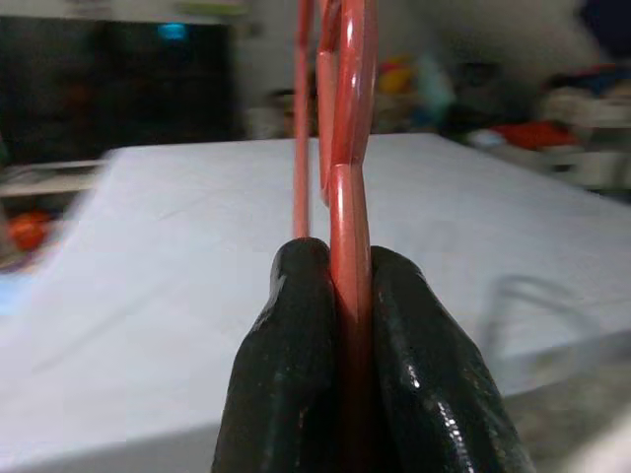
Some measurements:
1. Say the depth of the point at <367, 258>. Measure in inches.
3.0 inches
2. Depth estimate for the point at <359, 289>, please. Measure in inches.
2.9 inches
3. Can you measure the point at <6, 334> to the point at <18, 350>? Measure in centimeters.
2.4 centimeters
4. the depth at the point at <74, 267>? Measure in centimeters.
38.4 centimeters
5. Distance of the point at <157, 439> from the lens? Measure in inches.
8.7 inches
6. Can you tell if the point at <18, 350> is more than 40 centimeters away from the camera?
Nope
